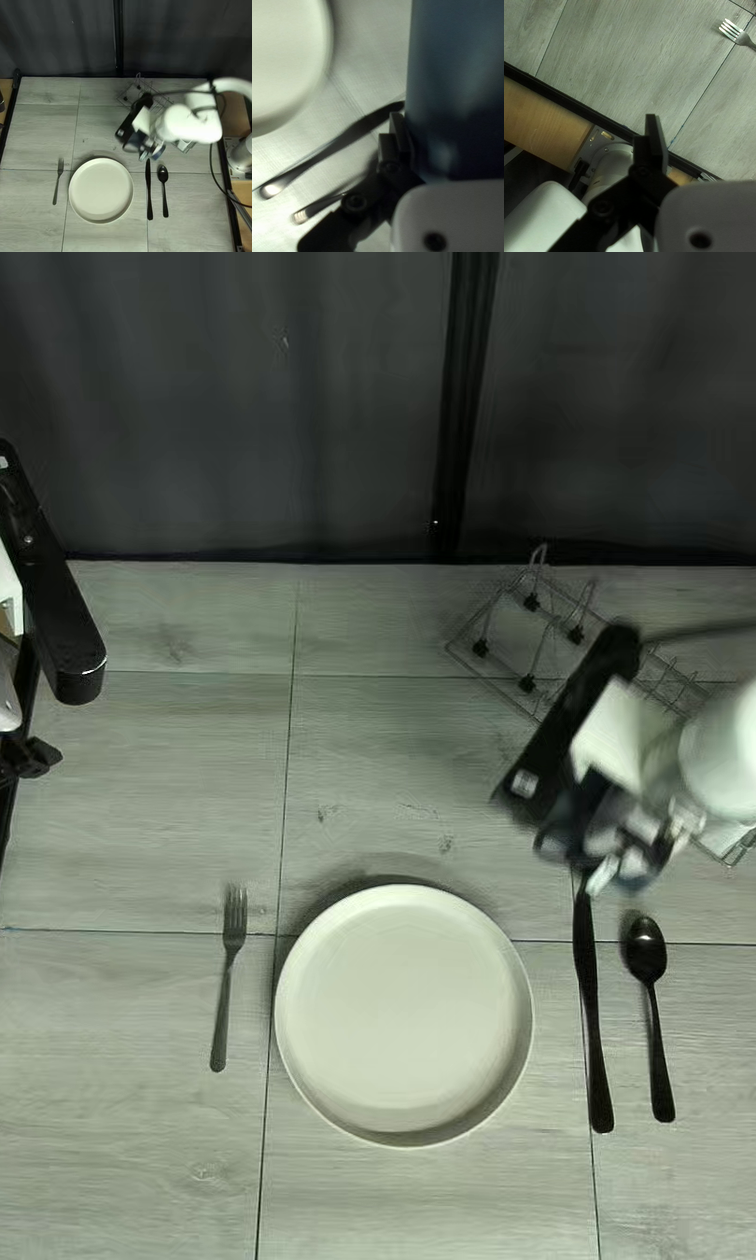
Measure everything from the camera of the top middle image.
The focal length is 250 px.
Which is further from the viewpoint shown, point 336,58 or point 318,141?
point 318,141

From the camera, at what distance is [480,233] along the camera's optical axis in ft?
0.230

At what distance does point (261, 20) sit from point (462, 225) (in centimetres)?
29.1

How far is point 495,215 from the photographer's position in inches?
2.94

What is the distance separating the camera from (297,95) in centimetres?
30.0

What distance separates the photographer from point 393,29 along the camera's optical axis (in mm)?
298

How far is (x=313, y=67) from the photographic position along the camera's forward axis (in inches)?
11.68

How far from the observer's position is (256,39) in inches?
10.97

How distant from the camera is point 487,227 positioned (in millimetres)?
71

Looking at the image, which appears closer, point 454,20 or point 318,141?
point 454,20

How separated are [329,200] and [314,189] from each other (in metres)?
0.027

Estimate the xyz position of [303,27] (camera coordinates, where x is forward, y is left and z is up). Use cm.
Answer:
(28.0, 8.4, 11.2)

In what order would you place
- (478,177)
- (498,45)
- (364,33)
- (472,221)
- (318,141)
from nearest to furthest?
(472,221)
(498,45)
(478,177)
(364,33)
(318,141)

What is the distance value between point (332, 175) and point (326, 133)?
0.061m

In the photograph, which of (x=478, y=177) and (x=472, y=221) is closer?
(x=472, y=221)

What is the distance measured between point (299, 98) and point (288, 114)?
24mm

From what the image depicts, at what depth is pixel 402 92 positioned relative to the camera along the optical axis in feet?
1.054

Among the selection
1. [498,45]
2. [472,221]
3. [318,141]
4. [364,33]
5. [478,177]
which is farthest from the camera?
[318,141]

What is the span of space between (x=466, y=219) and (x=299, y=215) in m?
0.326

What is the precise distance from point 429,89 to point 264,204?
12.35 inches

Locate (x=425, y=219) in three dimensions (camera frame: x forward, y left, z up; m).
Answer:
(0.074, -0.014, -0.027)

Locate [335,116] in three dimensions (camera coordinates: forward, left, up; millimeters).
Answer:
(319, 55, 12)

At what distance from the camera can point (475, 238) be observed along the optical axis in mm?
69
